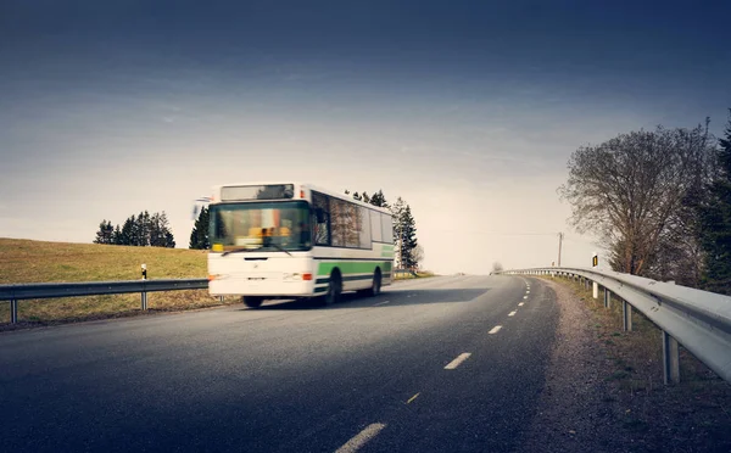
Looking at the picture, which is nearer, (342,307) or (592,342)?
(592,342)

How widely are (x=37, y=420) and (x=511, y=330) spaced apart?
26.3 feet

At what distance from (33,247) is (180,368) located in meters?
50.8

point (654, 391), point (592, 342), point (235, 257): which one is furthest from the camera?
point (235, 257)

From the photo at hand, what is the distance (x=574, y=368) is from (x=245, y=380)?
390 cm

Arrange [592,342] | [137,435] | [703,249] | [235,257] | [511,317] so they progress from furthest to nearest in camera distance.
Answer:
[703,249]
[235,257]
[511,317]
[592,342]
[137,435]

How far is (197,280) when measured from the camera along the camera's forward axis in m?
19.2

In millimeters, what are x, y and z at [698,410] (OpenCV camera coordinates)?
(2862, 1585, 5234)

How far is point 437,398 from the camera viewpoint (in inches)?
228

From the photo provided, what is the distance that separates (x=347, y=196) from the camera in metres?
19.4

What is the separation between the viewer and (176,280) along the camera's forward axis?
18.1m

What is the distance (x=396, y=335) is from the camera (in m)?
10.5

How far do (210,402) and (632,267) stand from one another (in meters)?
37.6

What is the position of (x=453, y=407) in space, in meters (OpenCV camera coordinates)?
(0.79, 1.62, 5.46)

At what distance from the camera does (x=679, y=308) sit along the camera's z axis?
19.8 feet

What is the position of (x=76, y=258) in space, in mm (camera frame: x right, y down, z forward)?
(-20799, 2321, 43812)

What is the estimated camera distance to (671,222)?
37.8m

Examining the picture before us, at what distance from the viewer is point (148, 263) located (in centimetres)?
4116

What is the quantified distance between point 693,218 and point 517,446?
117 feet

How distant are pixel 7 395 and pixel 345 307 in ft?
37.8

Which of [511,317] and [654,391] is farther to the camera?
[511,317]

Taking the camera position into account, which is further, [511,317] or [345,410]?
[511,317]

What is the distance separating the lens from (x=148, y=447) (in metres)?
4.32
